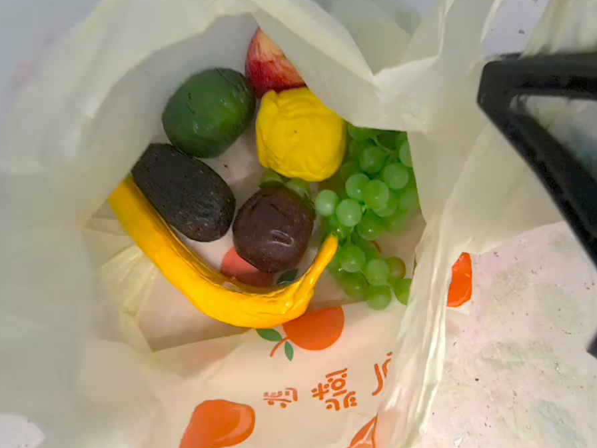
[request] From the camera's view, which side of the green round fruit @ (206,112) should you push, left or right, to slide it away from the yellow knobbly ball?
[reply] right
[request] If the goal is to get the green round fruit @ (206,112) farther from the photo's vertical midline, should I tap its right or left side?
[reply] right
